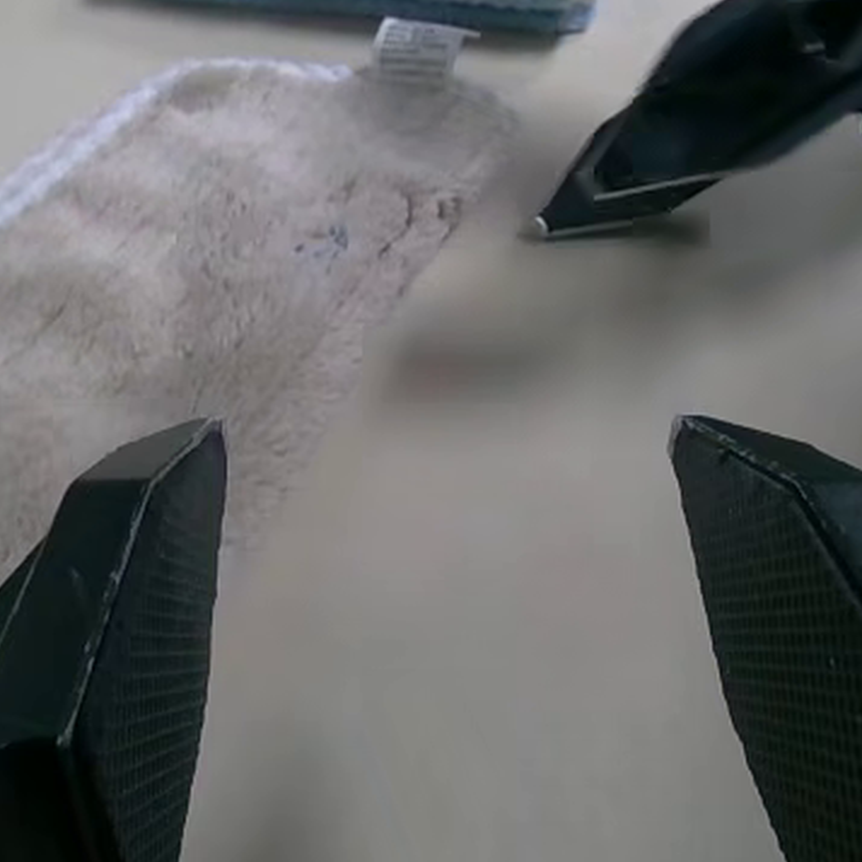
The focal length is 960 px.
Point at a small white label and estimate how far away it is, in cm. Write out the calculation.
Pixel: (414, 51)
Opposite edges: (374, 47), (455, 59)
Apparent size = sqrt((455 - 374)**2 + (59 - 47)**2) = 82 px
True size ~ 2.3 cm
Distance = focal length * true size / apparent size = 960 * 2.3 / 82 = 26.9 cm
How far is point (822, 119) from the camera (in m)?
0.180
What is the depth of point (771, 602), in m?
0.080
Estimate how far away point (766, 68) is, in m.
0.182
